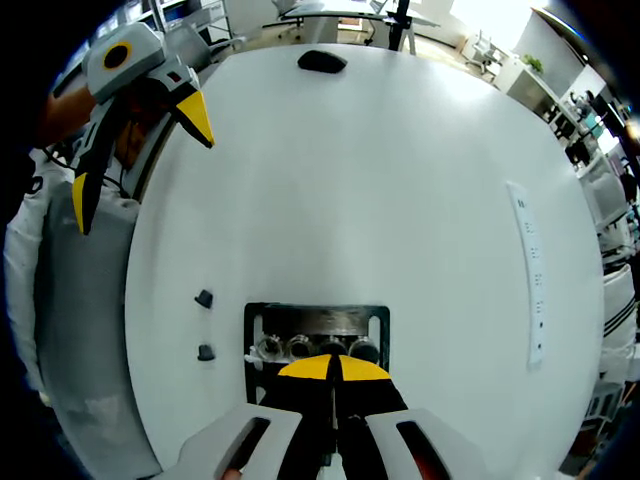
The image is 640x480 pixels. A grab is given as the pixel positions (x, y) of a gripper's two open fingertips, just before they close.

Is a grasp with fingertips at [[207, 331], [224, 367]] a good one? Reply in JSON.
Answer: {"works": false, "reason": "slips"}

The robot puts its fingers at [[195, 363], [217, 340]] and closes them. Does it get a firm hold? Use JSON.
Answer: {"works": true}

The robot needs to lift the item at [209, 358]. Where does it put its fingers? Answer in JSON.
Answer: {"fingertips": [[198, 334], [213, 371]]}

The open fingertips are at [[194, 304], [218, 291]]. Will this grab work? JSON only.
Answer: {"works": true}

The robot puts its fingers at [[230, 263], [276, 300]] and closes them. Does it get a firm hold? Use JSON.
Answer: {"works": false, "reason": "misses"}

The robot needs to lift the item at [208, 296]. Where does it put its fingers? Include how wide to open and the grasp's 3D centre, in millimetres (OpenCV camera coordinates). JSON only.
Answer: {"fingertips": [[190, 279], [227, 320]], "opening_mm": 62, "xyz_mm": [-125, 44, 190]}

